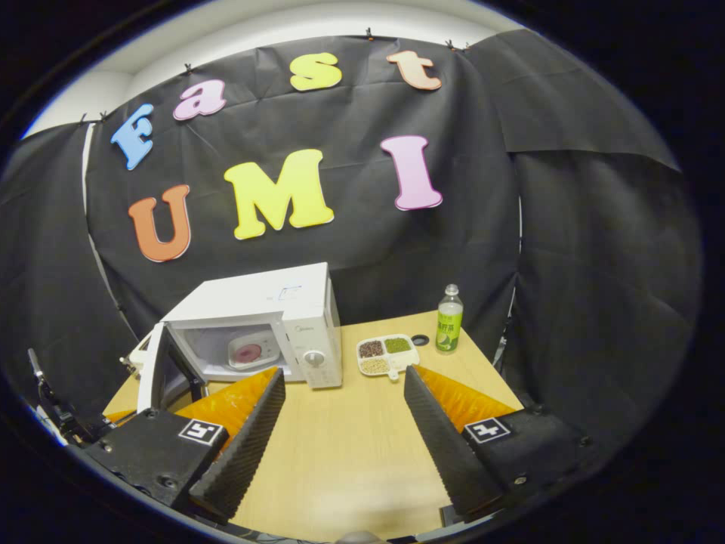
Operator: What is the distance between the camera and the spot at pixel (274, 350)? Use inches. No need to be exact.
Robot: I'd say 25 inches.
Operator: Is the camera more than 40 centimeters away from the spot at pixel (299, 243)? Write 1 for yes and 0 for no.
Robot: 1
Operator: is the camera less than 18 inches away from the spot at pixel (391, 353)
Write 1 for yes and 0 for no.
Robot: 0
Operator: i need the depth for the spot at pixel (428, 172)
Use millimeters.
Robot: Its depth is about 766 millimeters.
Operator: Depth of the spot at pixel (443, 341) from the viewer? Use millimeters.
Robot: It's about 580 millimeters away.
